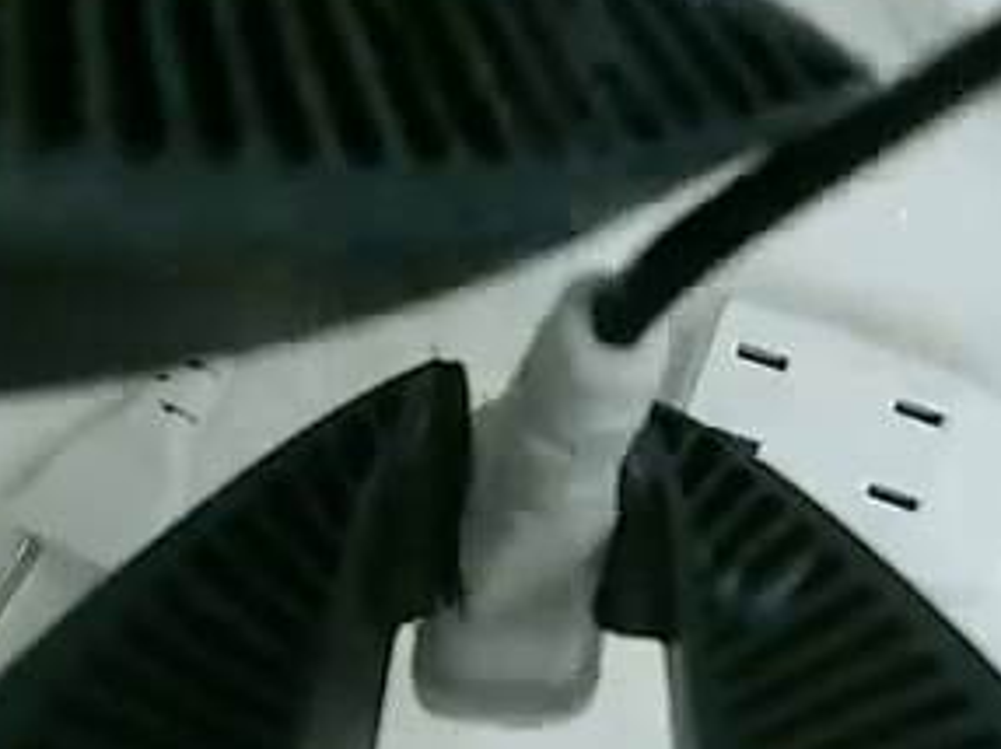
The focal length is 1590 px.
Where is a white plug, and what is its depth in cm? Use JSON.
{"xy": [505, 631], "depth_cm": 12.6}
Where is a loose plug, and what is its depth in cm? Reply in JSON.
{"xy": [85, 519], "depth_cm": 22.7}
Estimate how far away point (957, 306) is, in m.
0.244
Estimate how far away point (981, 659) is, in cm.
9.8
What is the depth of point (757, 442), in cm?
23.1
